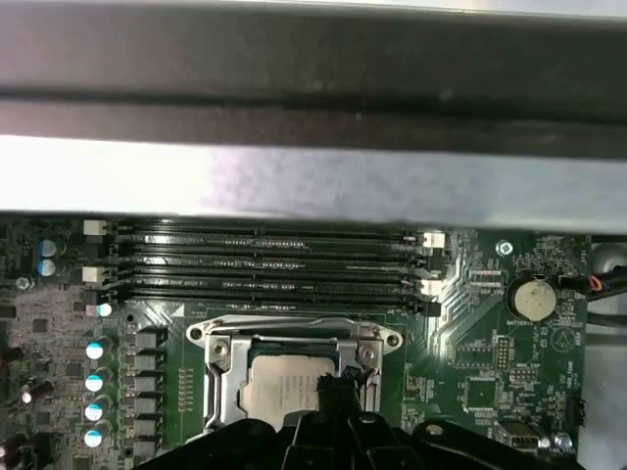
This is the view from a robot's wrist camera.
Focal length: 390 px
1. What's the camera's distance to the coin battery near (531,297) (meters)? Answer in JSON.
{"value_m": 0.185}
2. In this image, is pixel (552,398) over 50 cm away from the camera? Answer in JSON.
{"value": false}
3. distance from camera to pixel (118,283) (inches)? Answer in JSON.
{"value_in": 7.0}
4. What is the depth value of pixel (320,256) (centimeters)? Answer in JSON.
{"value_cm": 18.5}
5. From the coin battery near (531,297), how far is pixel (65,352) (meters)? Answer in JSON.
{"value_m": 0.227}
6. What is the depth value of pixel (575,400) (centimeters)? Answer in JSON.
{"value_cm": 18.9}
